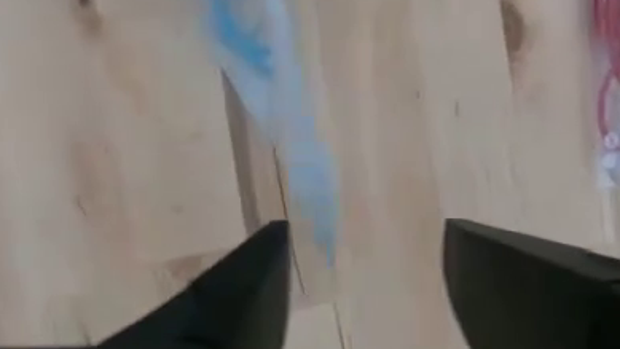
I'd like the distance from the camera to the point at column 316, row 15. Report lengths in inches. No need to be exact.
It's about 9 inches away.
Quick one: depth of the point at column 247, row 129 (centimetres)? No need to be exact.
Roughly 22 centimetres from the viewpoint.
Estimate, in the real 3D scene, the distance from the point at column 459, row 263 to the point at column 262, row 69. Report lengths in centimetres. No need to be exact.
15 centimetres or so.
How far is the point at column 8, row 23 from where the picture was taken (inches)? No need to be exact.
The point at column 8, row 23 sits about 8 inches away.
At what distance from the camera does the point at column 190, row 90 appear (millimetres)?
The point at column 190, row 90 sits about 215 millimetres away.
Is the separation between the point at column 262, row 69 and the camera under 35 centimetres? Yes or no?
Yes
